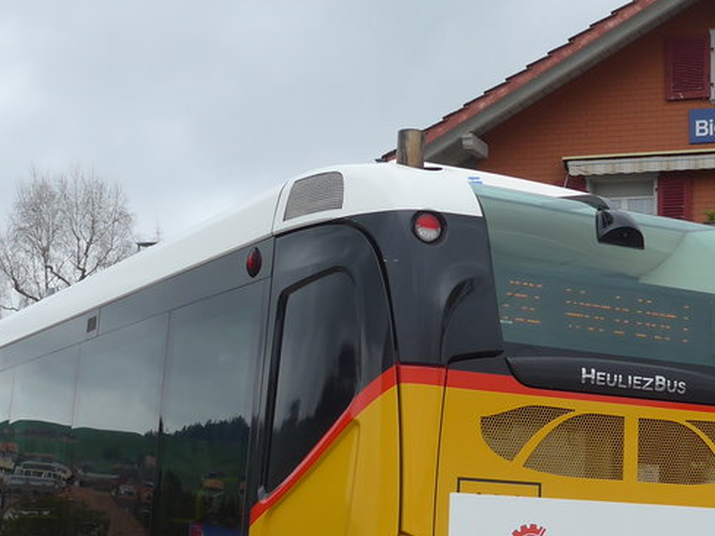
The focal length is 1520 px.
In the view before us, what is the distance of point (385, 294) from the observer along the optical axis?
18.8ft

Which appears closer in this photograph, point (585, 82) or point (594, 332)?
point (594, 332)

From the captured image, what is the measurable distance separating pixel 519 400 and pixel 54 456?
420 centimetres

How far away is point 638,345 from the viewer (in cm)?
615

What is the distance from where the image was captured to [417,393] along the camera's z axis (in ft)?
18.3

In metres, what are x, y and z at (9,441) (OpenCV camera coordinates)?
(-2.33, 1.17, 10.34)

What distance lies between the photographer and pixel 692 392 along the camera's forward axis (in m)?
6.19

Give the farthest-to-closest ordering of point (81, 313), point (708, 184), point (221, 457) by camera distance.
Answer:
point (708, 184), point (81, 313), point (221, 457)

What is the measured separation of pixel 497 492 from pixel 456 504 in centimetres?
19

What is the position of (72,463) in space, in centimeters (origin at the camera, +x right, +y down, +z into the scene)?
(-163, 113, 879)

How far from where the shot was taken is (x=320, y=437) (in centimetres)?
581

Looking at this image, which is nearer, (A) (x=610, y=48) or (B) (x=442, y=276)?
(B) (x=442, y=276)

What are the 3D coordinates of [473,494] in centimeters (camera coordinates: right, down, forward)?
(43, 85, 565)

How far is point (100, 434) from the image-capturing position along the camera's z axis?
838cm

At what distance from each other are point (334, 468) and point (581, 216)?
1543mm

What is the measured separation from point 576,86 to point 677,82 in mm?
1559

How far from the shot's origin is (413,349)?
563cm

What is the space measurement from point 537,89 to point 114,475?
16.2 meters

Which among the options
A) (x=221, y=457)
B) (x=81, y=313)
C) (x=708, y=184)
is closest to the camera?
(x=221, y=457)

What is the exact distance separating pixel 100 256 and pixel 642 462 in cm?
4481

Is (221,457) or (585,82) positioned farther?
(585,82)

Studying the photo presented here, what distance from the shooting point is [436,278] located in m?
5.75

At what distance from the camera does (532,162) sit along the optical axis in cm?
2371
